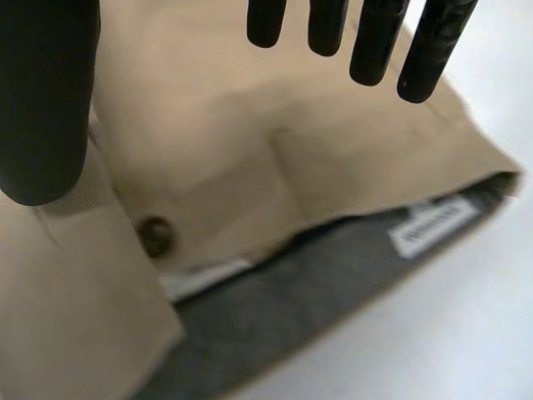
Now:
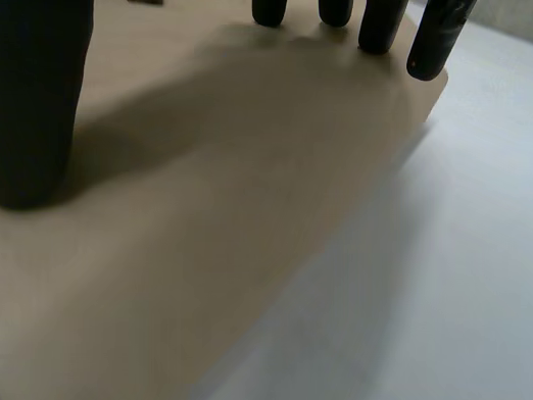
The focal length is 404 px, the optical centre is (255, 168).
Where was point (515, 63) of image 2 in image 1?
out of view
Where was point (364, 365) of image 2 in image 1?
[251, 110]
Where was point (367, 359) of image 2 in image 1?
[254, 109]
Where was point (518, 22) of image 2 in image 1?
out of view
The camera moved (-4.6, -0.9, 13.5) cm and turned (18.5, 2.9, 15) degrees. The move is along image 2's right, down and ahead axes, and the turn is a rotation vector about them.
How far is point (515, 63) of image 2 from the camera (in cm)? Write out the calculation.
Same point in image 1: out of view, so can't triangulate
Estimated depth ~ 40.4 cm
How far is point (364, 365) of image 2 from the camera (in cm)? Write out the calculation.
Same point in image 1: (251, 110)
Lens distortion: small
With the camera's turn undone = (251, 110) rotated by (-18.5, -2.9, -15) degrees = (233, 246)
Parallax in x = 233 - 364 = -131 px
Pixels from centre = 233 - 255 = -22 px
Depth = (focal length * move right - pixels from centre * move ahead) / parallax = (404 * (-4.6) - (-22) * 13.5) / (-131) = (-1858.4 - (-297)) / (-131) = -1561.4 / (-131) = 11.9 cm
